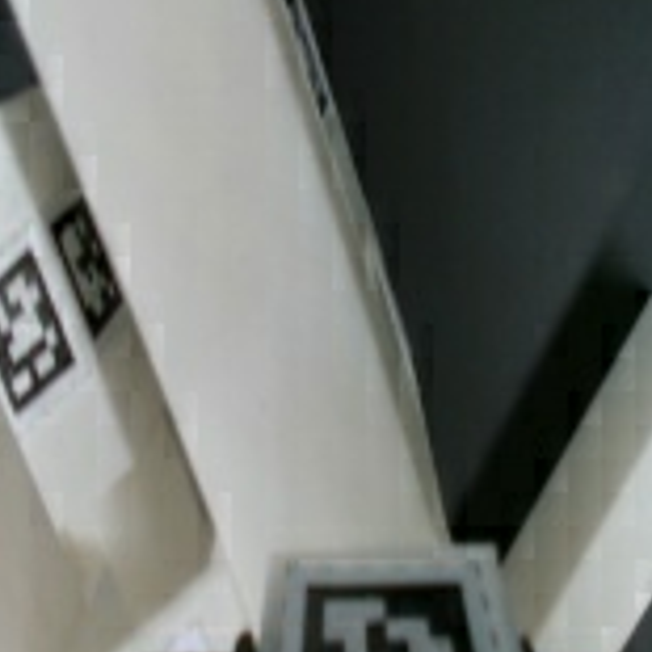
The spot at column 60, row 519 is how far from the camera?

It's roughly 0.170m from the lens.

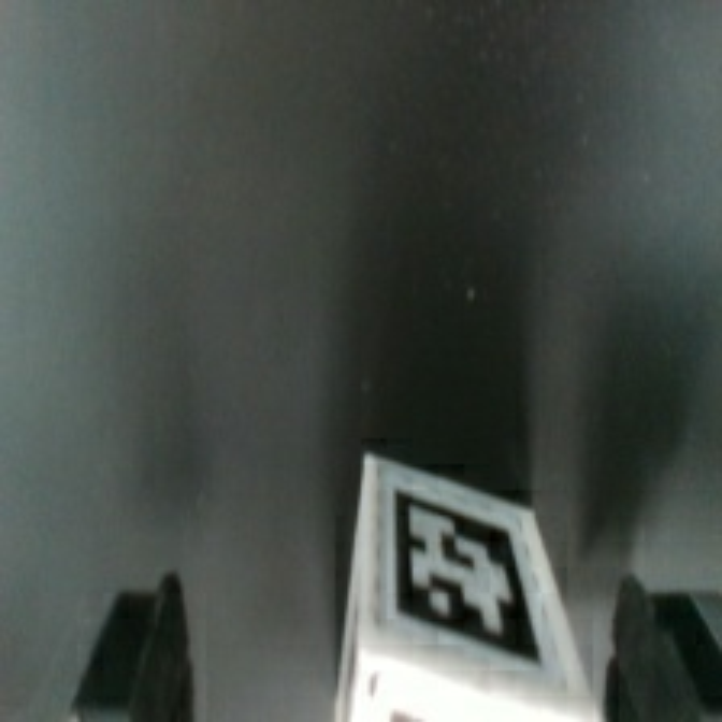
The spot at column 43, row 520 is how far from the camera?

It's roughly 0.094m from the lens.

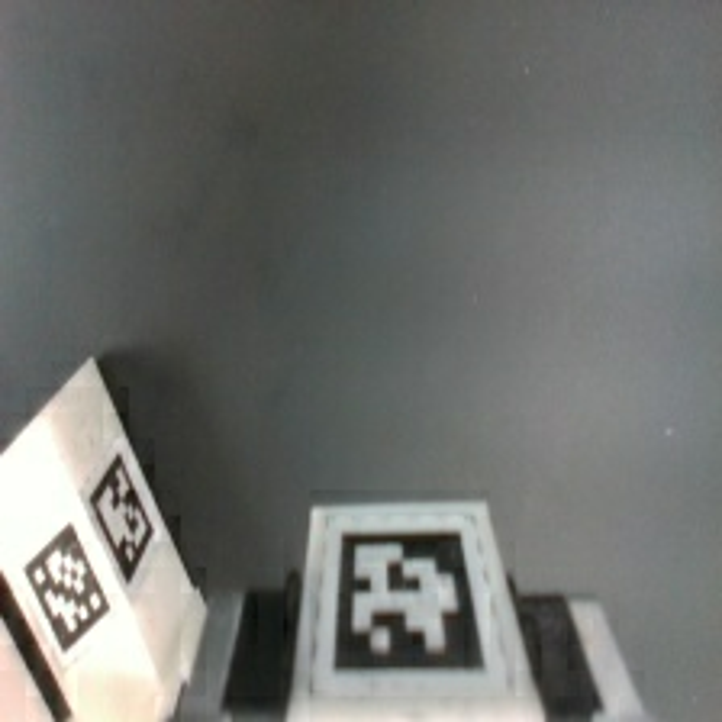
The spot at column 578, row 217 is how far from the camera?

It's roughly 0.180m from the lens.

